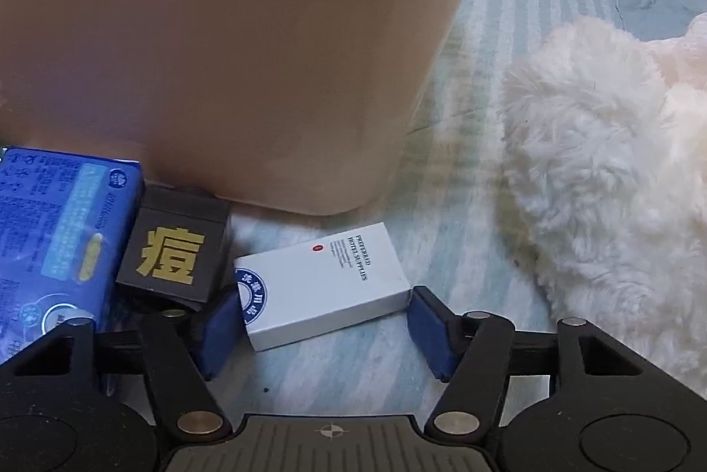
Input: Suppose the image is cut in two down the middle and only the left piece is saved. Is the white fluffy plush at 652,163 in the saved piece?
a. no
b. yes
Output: a
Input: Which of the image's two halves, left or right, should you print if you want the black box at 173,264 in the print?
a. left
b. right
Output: a
